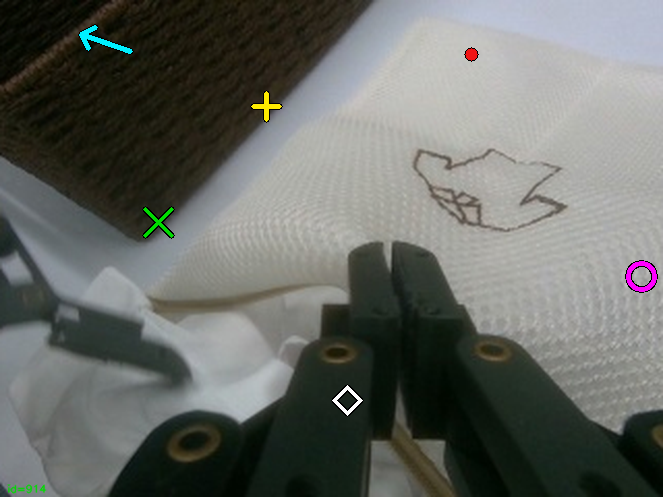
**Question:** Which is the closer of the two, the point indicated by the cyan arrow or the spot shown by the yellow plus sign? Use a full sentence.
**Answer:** Of the point indicated by the cyan arrow and the spot shown by the yellow plus sign, the lower depth value goes to the point indicated by the cyan arrow.

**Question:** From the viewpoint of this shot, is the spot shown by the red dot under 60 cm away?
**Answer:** yes

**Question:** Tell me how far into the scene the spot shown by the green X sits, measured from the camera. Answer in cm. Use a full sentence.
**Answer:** The spot shown by the green X appears at a camera distance of 29.6 cm.

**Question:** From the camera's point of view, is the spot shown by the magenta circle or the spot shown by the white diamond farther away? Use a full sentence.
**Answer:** Checking the spot shown by the white diamond against the spot shown by the magenta circle, the farther from the camera turns out to be the spot shown by the magenta circle.

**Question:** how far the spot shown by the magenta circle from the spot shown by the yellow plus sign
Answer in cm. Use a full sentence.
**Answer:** The direct distance between the spot shown by the magenta circle and the spot shown by the yellow plus sign works out to 26.1 cm.

